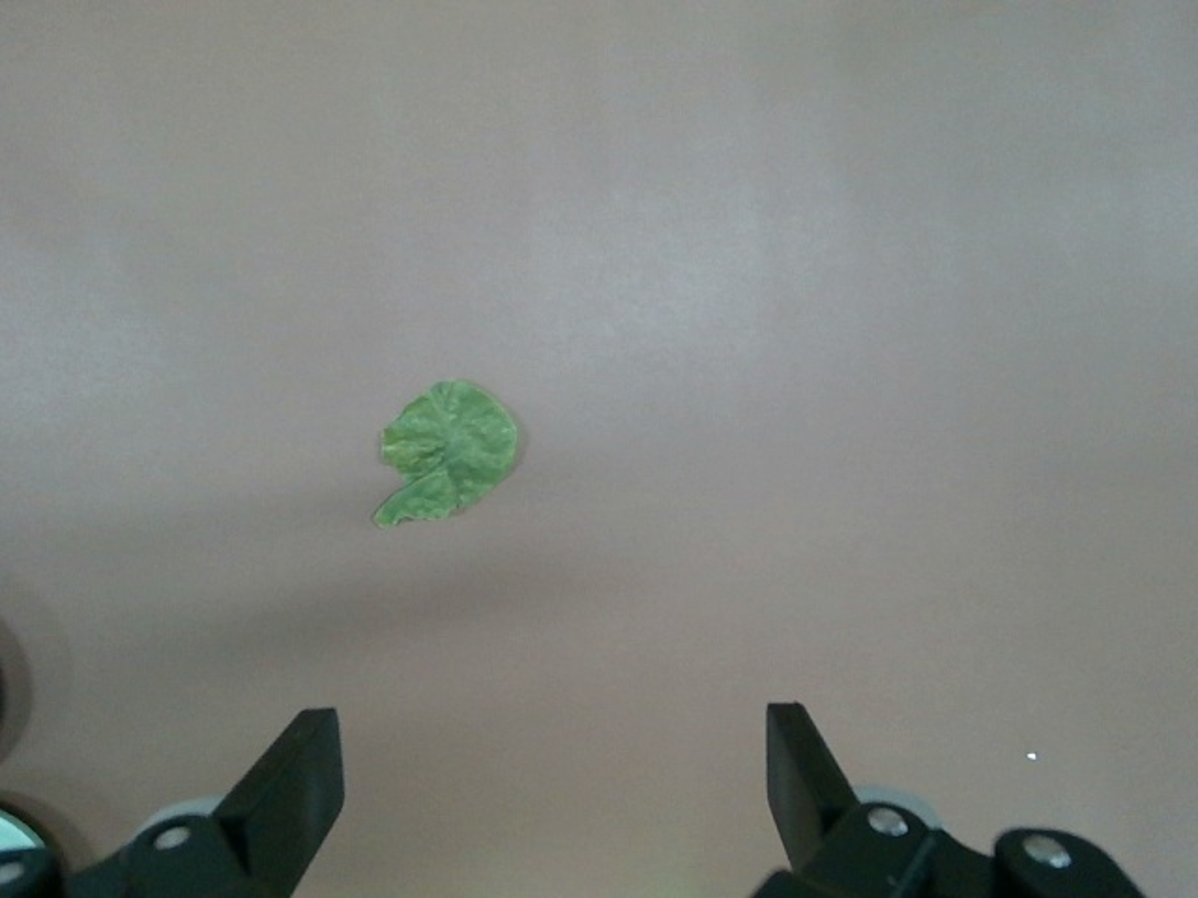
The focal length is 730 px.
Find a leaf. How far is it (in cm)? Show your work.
Pixel: (452, 444)
Endpoints: (401, 414), (469, 504)
Apparent size = √((469 − 401)² + (504 − 414)²) = 113 px
True size ≈ 9.8 cm
Distance from the camera = focal length × true size ÷ apparent size = 730 × 9.8 ÷ 113 = 63.3 cm
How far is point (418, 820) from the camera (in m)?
0.672
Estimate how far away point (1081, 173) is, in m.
0.641
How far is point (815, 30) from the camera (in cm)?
61.3
